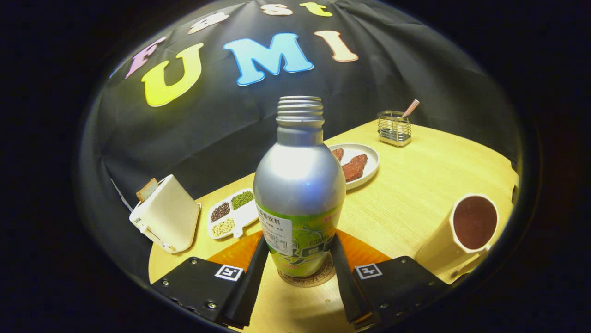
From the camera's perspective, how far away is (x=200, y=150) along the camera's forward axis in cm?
44.9

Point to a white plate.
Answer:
[370,168]

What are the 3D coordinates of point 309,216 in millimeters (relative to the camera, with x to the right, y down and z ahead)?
(5, 28, 81)

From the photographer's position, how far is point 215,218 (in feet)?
1.007

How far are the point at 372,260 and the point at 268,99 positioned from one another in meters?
0.578

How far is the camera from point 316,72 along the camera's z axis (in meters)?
0.502

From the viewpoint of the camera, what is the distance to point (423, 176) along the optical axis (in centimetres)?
23.1

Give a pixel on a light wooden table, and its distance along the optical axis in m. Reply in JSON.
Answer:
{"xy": [415, 194], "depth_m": 0.205}

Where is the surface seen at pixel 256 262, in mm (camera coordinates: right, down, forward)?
(-31, 75, 88)

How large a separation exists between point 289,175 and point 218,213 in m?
0.334

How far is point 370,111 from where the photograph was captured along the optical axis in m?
0.671

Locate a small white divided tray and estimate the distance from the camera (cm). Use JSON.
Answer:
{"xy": [232, 214], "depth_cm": 30.5}

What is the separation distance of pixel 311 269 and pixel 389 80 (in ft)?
3.451

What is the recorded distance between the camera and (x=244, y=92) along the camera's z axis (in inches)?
17.46

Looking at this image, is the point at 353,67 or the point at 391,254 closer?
the point at 391,254

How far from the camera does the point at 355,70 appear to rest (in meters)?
0.544

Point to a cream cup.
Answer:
(461, 235)

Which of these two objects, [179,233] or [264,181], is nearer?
[264,181]

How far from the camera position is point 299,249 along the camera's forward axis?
97mm

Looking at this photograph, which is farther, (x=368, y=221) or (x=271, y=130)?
(x=271, y=130)

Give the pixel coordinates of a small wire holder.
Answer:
(394, 128)

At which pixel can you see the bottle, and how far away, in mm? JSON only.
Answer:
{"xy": [299, 185], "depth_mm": 77}

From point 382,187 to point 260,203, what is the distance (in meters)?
0.241
